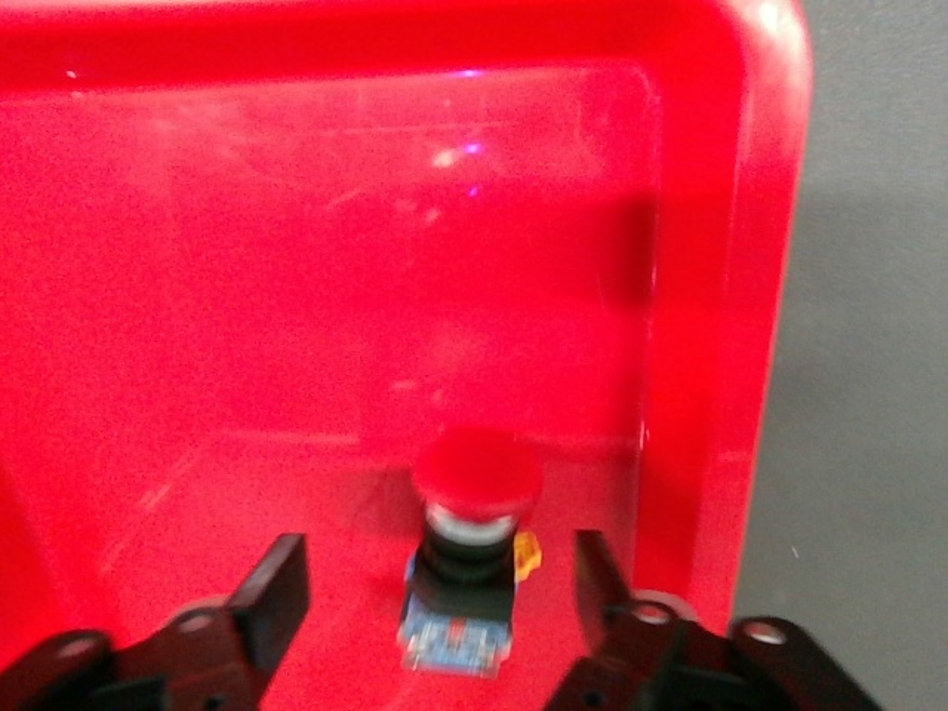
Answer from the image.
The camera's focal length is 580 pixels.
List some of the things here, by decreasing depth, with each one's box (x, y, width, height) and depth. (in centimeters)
red emergency stop button: [413, 427, 129, 94], 17.4 cm
red plastic bin: [0, 0, 810, 711], 16.8 cm

